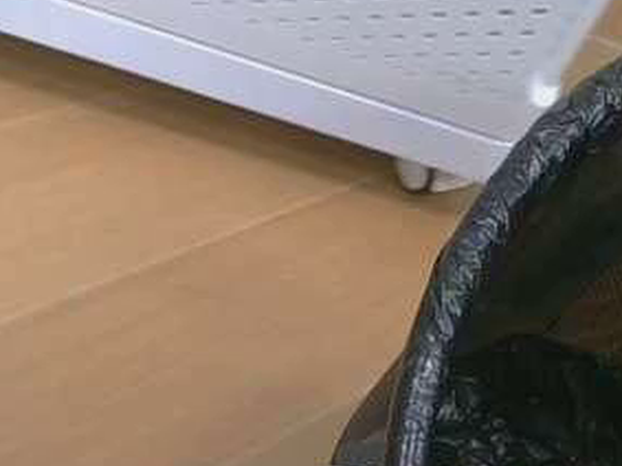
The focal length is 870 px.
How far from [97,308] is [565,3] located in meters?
0.328

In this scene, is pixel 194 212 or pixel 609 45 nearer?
pixel 194 212

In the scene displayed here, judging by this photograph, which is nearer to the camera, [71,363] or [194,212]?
[71,363]

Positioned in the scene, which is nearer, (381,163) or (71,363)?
(71,363)

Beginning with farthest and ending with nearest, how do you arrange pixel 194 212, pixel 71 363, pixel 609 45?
pixel 609 45
pixel 194 212
pixel 71 363

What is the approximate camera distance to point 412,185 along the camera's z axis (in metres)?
0.644

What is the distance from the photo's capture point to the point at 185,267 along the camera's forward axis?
0.571 metres

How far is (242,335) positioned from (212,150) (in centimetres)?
15.0

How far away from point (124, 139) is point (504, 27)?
0.277 metres

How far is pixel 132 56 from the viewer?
562 millimetres

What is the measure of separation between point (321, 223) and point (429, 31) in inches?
6.66

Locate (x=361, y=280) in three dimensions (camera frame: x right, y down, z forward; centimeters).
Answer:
(3.5, 3.3, 59.9)

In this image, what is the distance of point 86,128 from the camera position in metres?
0.616

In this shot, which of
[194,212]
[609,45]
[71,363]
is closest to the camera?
[71,363]

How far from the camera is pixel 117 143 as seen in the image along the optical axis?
61.5cm

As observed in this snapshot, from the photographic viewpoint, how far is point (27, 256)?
54.8 centimetres

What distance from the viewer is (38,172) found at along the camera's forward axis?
0.586 meters

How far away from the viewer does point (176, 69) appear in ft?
1.852

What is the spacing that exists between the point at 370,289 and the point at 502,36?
0.193 metres

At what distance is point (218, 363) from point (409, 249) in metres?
0.170

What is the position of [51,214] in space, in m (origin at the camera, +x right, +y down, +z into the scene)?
(-0.167, -0.012, 0.569)

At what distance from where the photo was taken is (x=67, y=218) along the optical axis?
57.1 cm

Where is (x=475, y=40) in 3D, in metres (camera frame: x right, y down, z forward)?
(0.096, -0.112, 0.504)
